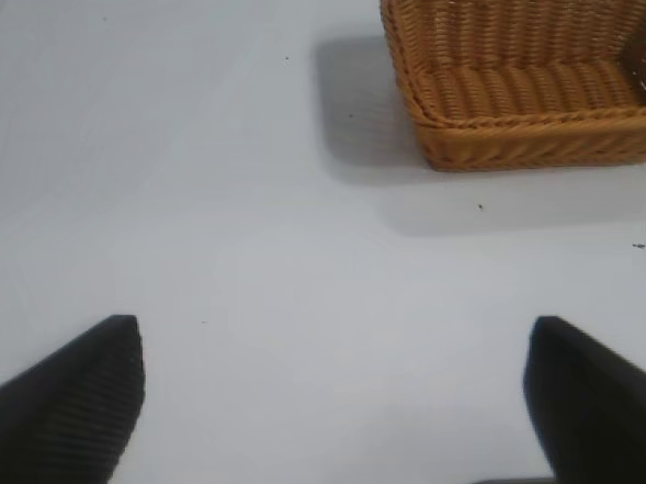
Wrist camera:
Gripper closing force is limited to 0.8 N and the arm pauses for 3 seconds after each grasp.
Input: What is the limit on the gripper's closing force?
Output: The gripper's closing force is limited to 0.8 N.
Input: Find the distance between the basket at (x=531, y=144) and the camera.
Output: About 42.5cm.
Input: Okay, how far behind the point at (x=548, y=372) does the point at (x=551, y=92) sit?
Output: About 40.9cm.
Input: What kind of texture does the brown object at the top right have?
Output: A woven, wicker-like texture
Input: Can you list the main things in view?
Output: A brown basket, a white surface, two dark gripper fingers
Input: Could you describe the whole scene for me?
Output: A brown woven basket sits at the top right on a mostly bare white surface marked with a few small dark specks. Two dark gripper fingers reach in from the lower left and lower right corners. The part of the basket's inside that can be seen looks empty.
